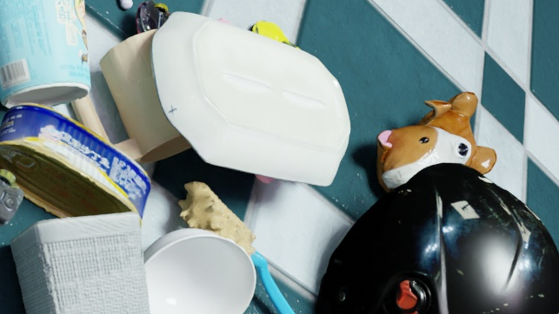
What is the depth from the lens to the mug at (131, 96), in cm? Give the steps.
Edge pixels: (116, 44), (152, 162)
Physical span across the view ≈ 11.9 cm
Span in the image = sqrt((152 - 116)^2 + (162 - 44)^2) = 123 px
Focal length ≈ 800 px
Depth = focal length * physical span / span in the image = 800 * 11.9 / 123 = 77.4 cm
